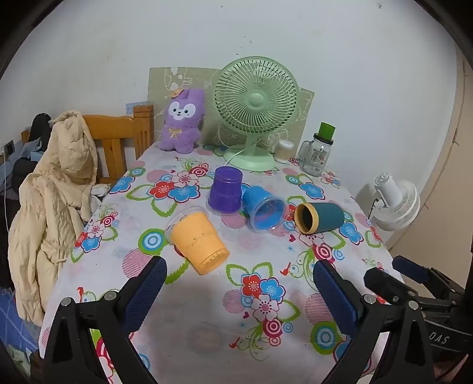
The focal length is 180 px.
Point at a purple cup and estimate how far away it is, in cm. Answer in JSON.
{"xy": [225, 191], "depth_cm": 33.6}
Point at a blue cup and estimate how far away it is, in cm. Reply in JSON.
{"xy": [262, 218], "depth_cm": 37.3}
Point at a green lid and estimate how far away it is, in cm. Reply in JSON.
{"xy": [325, 131], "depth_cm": 50.8}
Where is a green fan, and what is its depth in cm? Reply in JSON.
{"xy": [255, 92], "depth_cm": 36.0}
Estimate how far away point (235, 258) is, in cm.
29.0
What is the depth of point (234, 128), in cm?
45.6
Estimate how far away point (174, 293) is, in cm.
22.2
